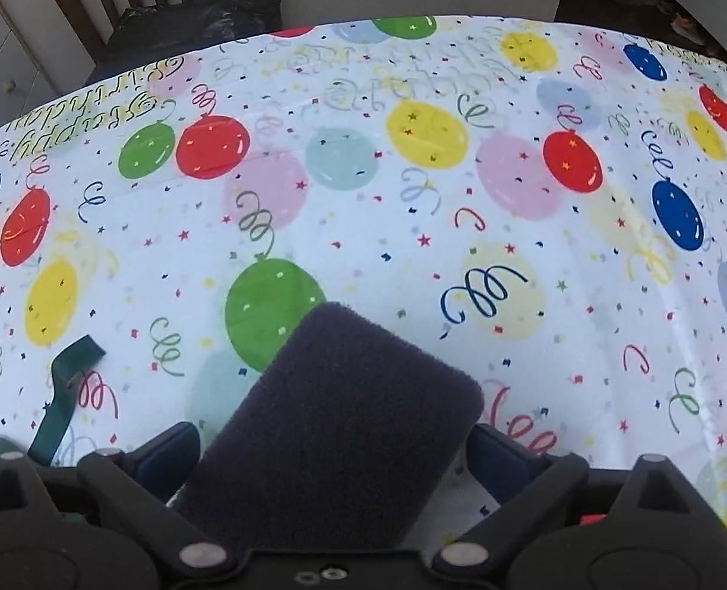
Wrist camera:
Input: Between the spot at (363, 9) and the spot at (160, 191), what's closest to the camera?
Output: spot at (160, 191)
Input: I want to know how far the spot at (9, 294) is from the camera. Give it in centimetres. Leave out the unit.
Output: 19.3
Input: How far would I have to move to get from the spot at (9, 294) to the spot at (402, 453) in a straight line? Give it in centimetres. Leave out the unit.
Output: 23.0
